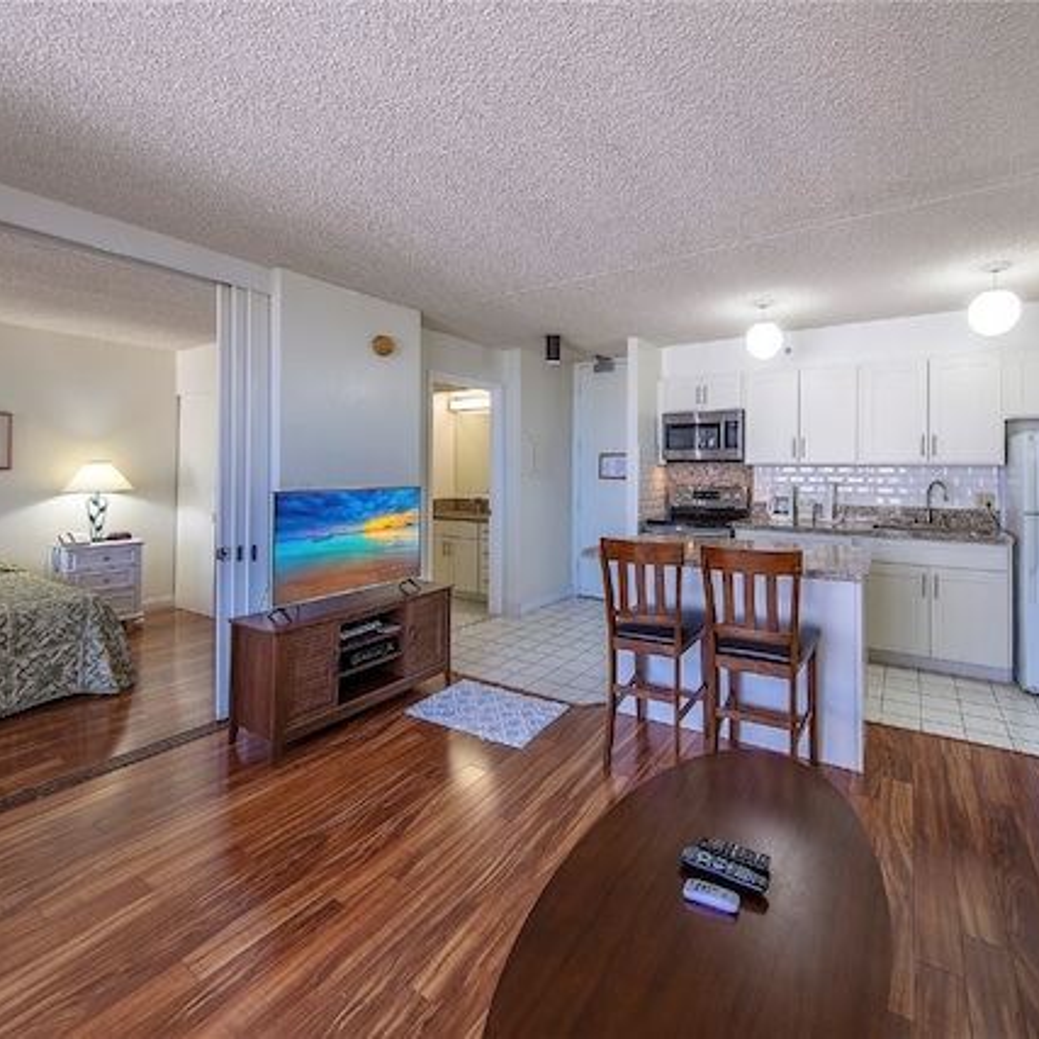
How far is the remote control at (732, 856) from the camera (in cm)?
131.8
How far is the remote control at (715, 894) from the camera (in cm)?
119.0
